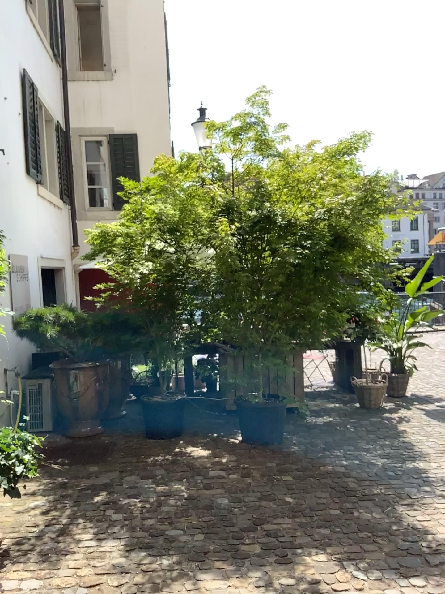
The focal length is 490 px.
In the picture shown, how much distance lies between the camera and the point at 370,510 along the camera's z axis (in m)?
3.22

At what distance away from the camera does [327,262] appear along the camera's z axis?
15.3ft

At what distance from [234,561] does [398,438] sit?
2.69 meters

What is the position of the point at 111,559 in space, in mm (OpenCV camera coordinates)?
(-608, 1430, 2682)

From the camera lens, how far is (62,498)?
3.52 metres

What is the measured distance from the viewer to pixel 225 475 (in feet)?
12.7

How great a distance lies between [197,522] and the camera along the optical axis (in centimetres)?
308

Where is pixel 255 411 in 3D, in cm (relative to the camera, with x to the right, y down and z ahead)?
(30, 111, 478)

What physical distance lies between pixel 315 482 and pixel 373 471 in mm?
547

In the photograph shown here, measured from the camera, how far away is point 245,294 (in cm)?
460

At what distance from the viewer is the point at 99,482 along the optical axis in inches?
151

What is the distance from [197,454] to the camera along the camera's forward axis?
4.41 m

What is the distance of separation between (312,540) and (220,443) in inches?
79.6

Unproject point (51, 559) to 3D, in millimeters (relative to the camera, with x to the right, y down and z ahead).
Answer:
(-942, 1440, 2701)

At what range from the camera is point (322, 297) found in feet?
15.4
